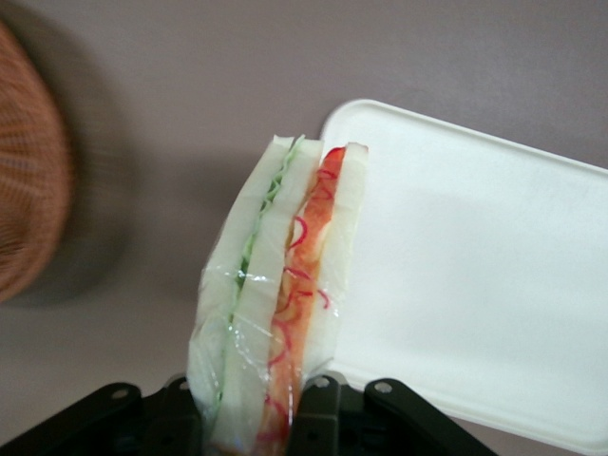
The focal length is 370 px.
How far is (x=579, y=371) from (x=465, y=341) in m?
0.12

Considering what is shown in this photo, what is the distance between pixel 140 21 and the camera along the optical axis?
1.045ft

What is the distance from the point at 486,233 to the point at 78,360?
0.45 m

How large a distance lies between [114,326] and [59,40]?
28.1 centimetres

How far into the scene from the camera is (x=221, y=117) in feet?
1.10

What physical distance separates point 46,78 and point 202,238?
0.660 ft

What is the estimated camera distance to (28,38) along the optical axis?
326 millimetres

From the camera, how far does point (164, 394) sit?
0.11 m

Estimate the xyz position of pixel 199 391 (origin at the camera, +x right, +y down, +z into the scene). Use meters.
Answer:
(-0.031, 0.046, 0.107)

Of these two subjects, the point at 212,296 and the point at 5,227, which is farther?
the point at 5,227

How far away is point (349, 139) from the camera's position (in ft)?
1.08

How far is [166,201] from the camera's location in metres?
0.36

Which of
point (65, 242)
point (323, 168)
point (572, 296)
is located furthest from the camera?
point (65, 242)

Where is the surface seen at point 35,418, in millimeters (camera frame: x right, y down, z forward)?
(-323, 221, 438)

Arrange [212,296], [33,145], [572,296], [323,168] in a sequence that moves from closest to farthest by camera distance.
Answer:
1. [212,296]
2. [323,168]
3. [33,145]
4. [572,296]

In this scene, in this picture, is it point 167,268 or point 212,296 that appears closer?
point 212,296

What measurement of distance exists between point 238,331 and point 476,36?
31.8cm

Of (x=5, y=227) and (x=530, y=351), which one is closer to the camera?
(x=5, y=227)

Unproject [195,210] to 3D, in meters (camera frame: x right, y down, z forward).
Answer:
(-0.108, -0.022, 0.358)

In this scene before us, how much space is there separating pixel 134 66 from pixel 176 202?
0.414 feet

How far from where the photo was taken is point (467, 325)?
14.22 inches

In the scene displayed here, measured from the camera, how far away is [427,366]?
372 mm

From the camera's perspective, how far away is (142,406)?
4.36 inches
